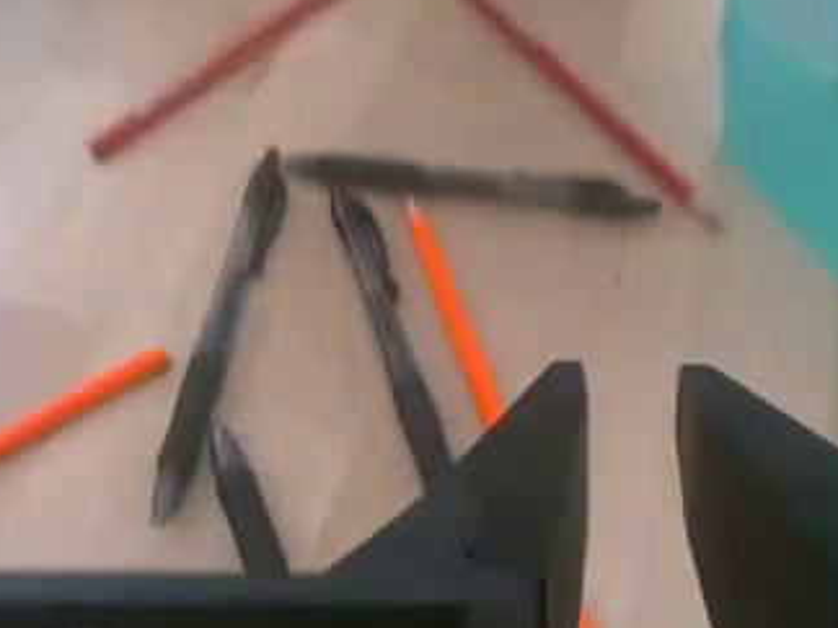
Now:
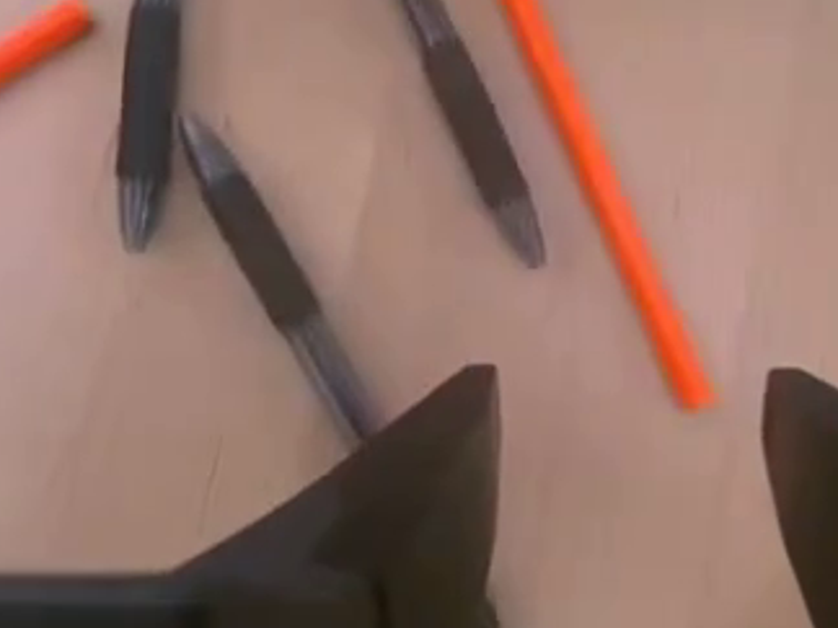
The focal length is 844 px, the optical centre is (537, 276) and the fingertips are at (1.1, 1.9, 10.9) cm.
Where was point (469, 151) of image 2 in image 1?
[417, 452]
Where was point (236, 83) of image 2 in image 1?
[258, 405]
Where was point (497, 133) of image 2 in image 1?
[441, 440]
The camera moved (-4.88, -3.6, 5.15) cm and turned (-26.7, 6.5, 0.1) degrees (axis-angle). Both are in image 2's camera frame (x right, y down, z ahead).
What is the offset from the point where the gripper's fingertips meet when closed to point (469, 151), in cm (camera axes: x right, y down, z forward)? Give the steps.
Same point in image 1: (417, 452)
Lens distortion: small
Without the rotation = (417, 452) rotated by (26.7, -6.5, -0.1) degrees = (313, 50)
Parallax in x = 313 - 469 = -156 px
Pixels from centre = 313 - 537 = -224 px
Depth = (focal length · move right - pixels from centre · move ahead) / parallax = (844 · (-4.88) - (-224) · 5.15) / (-156) = (-4118.72 - (-1153.6)) / (-156) = -2965.12 / (-156) = 19.0 cm
Right of the camera = (x - centre x) · depth / focal length = (469 - 537) · 19.0 / 844 = -1.5 cm
Down from the camera = (y - centre y) · depth / focal length = (151 - 276) · 19.0 / 844 = -2.8 cm
From the fingertips = (right, down, depth) - fingertips = (-1.5, -2.8, 19.0) - (1.1, 1.9, 10.9) = (-2.6, -4.7, 8.1) cm
Between the fingers? no
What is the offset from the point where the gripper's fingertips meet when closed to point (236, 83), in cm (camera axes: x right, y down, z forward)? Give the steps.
Same point in image 1: (258, 405)
Lens distortion: small
Without the rotation = (258, 405) rotated by (26.7, -6.5, -0.1) degrees = (132, -2)
Parallax in x = 132 - 236 = -104 px
Pixels from centre = 132 - 537 = -405 px
Depth = (focal length · move right - pixels from centre · move ahead) / parallax = (844 · (-4.88) - (-405) · 5.15) / (-104) = (-4118.72 - (-2085.75)) / (-104) = -2032.97 / (-104) = 19.5 cm
Right of the camera = (x - centre x) · depth / focal length = (236 - 537) · 19.5 / 844 = -7.0 cm
Down from the camera = (y - centre y) · depth / focal length = (83 - 276) · 19.5 / 844 = -4.5 cm
From the fingertips = (right, down, depth) - fingertips = (-7.0, -4.5, 19.5) - (1.1, 1.9, 10.9) = (-8.1, -6.4, 8.6) cm
Between the fingers? no
